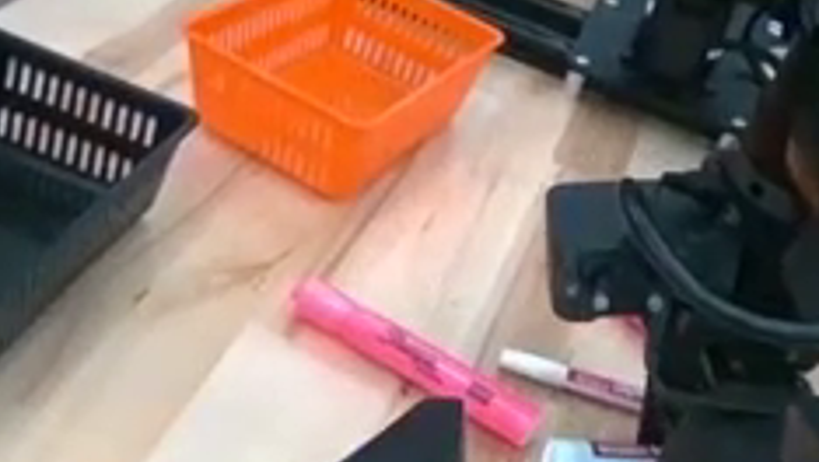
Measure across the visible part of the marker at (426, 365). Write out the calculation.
Real size ~ 12.0 cm
Edges: (296, 288), (533, 429)
Size in pixels = sqrt((533 - 296)**2 + (429 - 288)**2) = 276 px
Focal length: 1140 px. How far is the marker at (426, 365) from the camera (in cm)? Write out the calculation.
Depth = focal length * real size / size in pixels = 1140 * 12.0 / 276 = 49.6 cm
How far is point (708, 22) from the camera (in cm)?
70.8
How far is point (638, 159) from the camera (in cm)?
69.5
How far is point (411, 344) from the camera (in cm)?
48.3
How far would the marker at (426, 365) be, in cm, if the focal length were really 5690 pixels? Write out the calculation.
Depth = focal length * real size / size in pixels = 5690 * 12.0 / 276 = 247.4 cm
